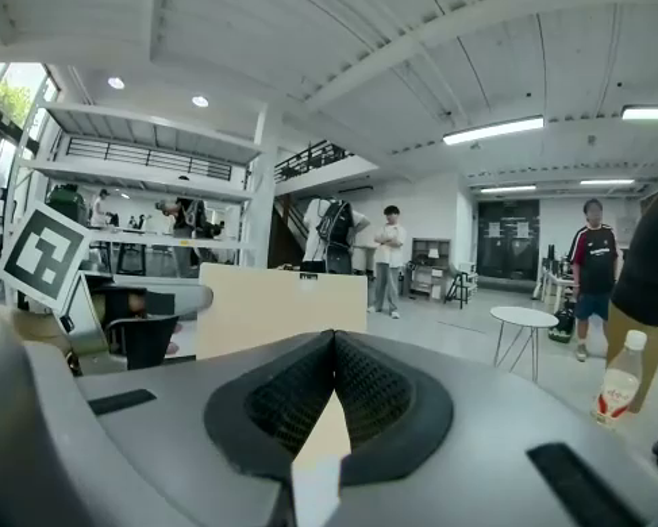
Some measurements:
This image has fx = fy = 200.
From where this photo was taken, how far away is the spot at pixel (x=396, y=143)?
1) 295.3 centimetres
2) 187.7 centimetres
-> 1)
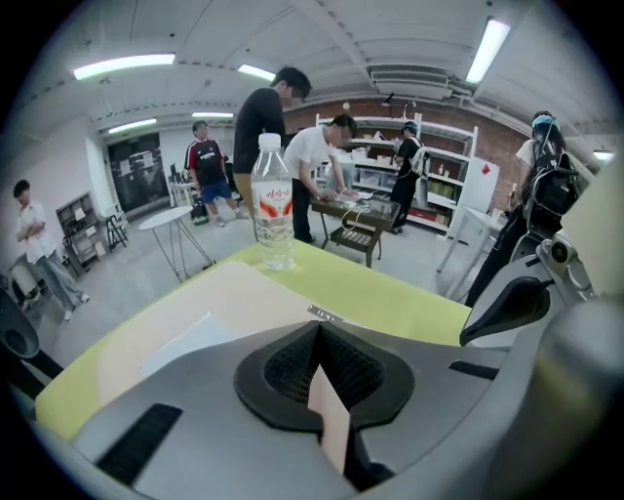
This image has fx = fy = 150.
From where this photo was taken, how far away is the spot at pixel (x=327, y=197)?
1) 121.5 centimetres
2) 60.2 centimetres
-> 1)
